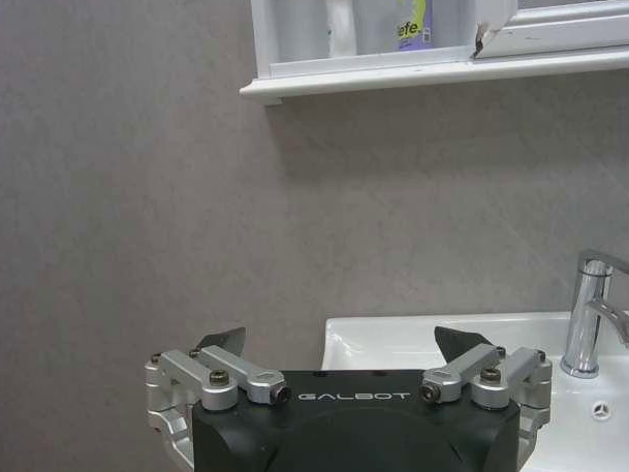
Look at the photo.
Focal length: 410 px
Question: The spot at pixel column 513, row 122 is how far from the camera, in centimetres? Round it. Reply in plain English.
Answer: The z-distance from the camera to the spot at pixel column 513, row 122 is 61 centimetres.

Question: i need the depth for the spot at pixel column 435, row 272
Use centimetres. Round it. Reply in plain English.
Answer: In this image, the depth of the spot at pixel column 435, row 272 is roughly 68 centimetres.

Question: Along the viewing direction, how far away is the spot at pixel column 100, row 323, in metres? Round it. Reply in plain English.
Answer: The spot at pixel column 100, row 323 has a depth from the camera of 0.79 metres.

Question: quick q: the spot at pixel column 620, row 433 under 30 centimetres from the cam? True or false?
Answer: false

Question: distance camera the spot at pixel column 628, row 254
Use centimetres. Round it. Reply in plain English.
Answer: The camera sees the spot at pixel column 628, row 254 at a depth of 64 centimetres.

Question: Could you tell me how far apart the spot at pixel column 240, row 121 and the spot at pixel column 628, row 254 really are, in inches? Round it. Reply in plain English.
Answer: The spot at pixel column 628, row 254 lies at a distance from the spot at pixel column 240, row 121 of about 26 inches.

